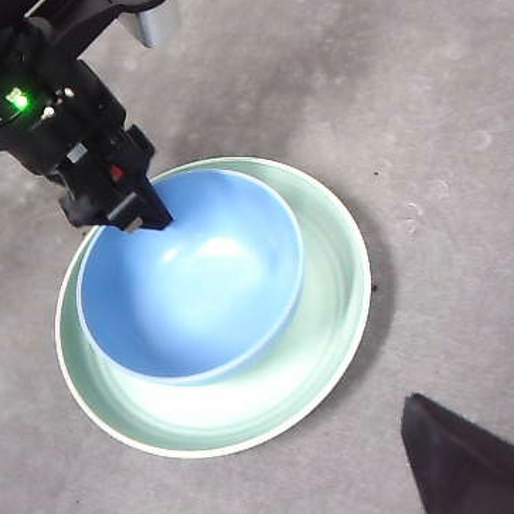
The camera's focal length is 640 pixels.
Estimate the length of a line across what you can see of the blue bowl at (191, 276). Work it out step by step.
Real size: about 13.4 cm
Opposite edges: (100, 352), (287, 205)
Size in pixels = sqrt((287 - 100)^2 + (352 - 205)^2) = 238 px
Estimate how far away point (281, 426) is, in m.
0.33
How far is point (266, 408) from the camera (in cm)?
36.2
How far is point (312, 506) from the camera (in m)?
0.33
